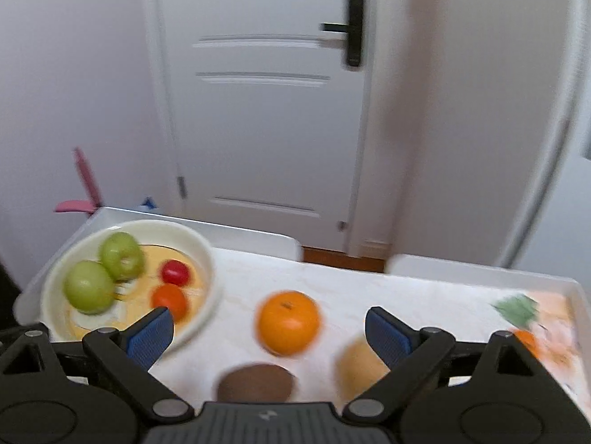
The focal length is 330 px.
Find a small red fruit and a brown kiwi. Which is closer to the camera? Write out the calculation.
Small red fruit: pixel (175, 271), depth ≈ 34.4 cm
Brown kiwi: pixel (256, 382), depth ≈ 23.9 cm
Comparison: 23.9 < 34.4
Answer: brown kiwi
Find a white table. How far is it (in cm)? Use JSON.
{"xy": [486, 271], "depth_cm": 32.4}
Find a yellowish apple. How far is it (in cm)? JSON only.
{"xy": [359, 369], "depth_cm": 23.0}
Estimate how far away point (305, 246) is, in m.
1.55
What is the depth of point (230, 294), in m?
0.36
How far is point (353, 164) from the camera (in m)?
1.22
